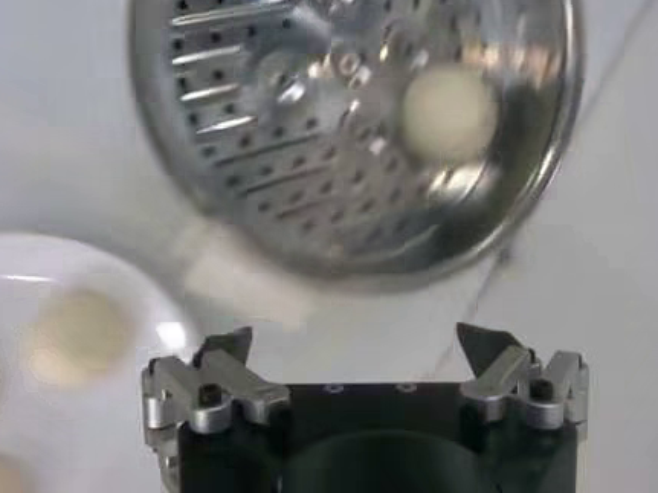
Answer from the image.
Estimate depth: the plate at [11, 275]. [inches] Roughly is fine.
16 in from the camera.

How far from the single baozi at [449, 107] is the plate at [11, 275]? [inches] Roughly is fine.
15 in or so.

How wide is the single baozi at [449, 107] where the fingers would close on it? [inches] Roughly is fine.
About 3 in, judging by the image.

